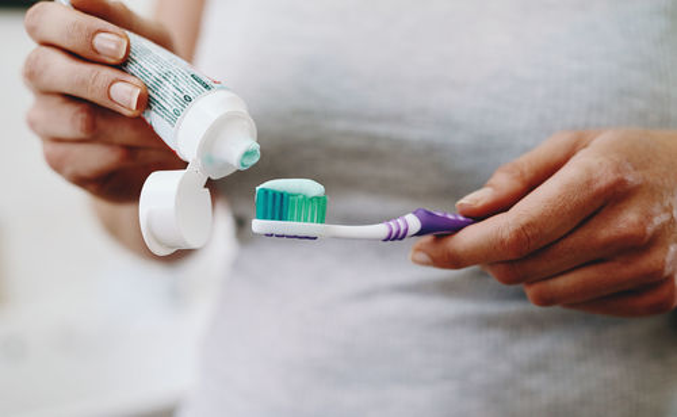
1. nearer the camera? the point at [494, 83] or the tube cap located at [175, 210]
the tube cap located at [175, 210]
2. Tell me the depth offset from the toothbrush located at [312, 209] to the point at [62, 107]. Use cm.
5.2 centimeters
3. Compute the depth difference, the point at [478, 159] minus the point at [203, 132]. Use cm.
14.7 centimeters
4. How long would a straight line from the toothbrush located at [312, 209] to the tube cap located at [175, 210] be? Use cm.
5.4 centimeters
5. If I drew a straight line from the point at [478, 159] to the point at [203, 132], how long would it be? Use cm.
19.7 centimeters
